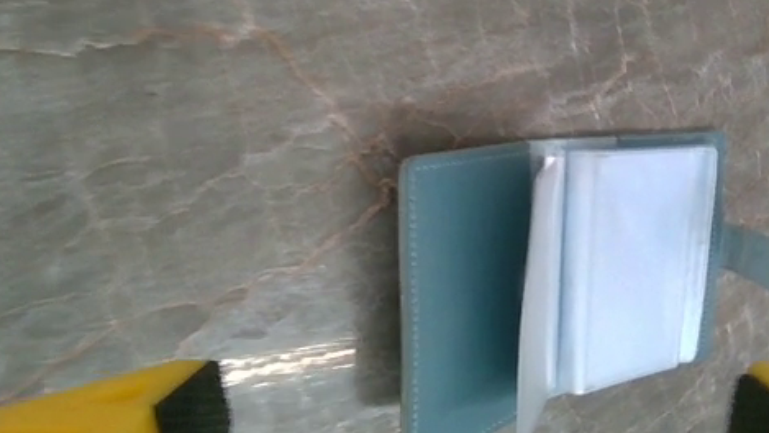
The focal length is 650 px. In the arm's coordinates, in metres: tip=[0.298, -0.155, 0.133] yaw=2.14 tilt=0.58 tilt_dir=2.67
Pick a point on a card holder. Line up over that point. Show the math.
Card holder: at (463, 299)
Spot straight below the gripper: (285, 207)
Gap right in the image ≈ 0.053 m
Gap up in the image ≈ -0.035 m
Image right, in the arm's axes = (cos(yaw), sin(yaw)) = (cos(2.14), sin(2.14)) = (-0.539, 0.842)
Image up, in the arm's axes = (-sin(yaw), cos(yaw)) = (-0.842, -0.539)
Move = gap right × image right + gap up × image up = 0.053 × (-0.539, 0.842) + (-0.035) × (-0.842, -0.539) = (0.001, 0.063) m
Goal = tip + move = (0.298, -0.155) + (0.001, 0.063) = (0.299, -0.092) m
Distance to move = √(0.001² + 0.063²) = 0.063 m
Lined up to begin with (within 0.02 m)? 0.063 ≥ 0.02, so no
